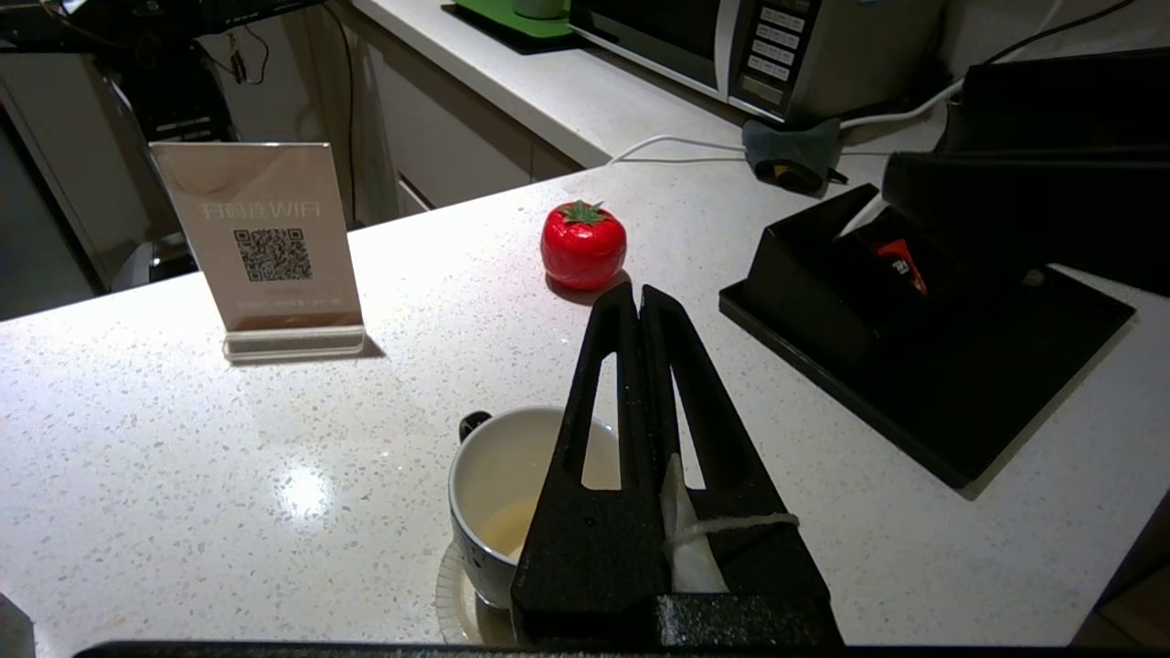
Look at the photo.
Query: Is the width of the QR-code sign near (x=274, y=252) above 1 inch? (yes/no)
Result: yes
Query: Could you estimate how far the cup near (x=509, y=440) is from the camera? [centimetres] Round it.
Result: The cup near (x=509, y=440) sits about 31 centimetres away.
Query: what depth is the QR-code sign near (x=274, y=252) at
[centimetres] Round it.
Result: Roughly 42 centimetres from the viewpoint.
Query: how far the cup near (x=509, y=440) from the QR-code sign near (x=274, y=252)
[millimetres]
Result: They're about 234 millimetres apart.
